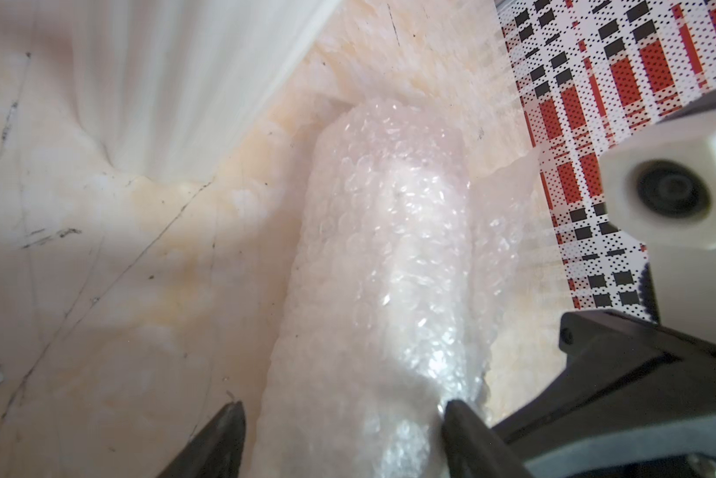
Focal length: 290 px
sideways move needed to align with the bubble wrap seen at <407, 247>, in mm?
right 26 millimeters
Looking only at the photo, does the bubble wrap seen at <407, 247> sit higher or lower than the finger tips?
higher
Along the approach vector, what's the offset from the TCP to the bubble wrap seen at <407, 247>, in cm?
4.2 centimeters
